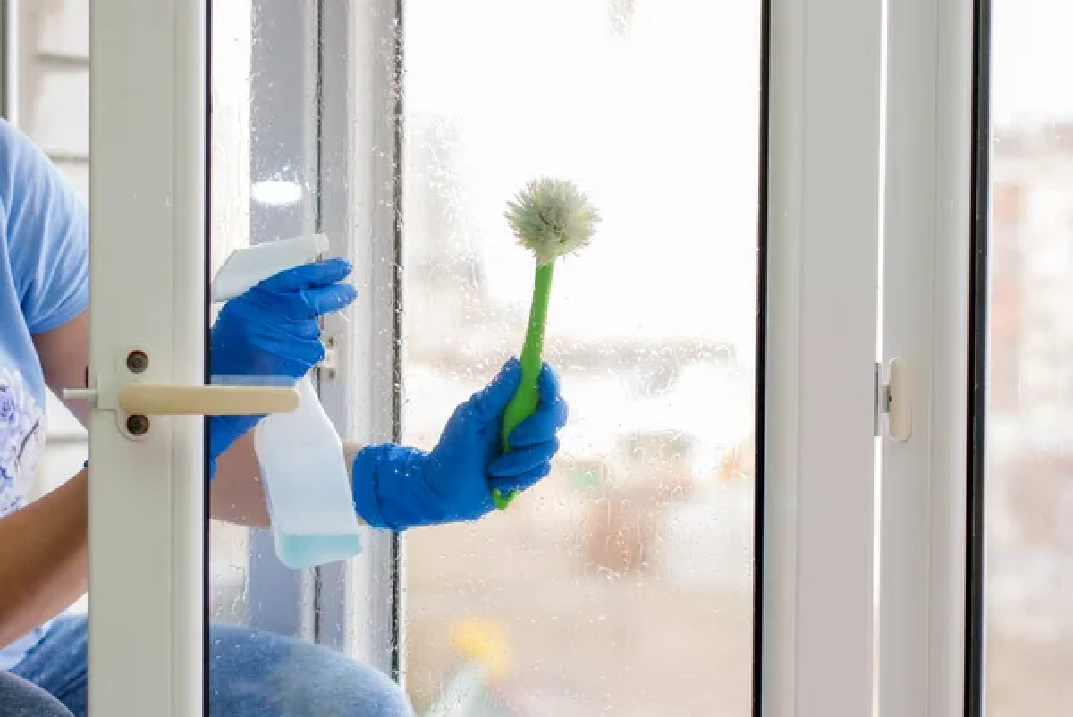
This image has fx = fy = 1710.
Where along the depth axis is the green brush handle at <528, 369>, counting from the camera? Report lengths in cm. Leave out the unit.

124

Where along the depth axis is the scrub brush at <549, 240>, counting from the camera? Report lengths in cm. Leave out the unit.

124

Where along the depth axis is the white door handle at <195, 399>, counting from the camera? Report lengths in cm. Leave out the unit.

112

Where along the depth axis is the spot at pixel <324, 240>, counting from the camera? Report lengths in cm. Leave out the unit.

122

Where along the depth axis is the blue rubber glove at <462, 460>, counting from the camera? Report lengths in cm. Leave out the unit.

124

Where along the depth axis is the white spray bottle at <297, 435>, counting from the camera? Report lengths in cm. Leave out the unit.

120

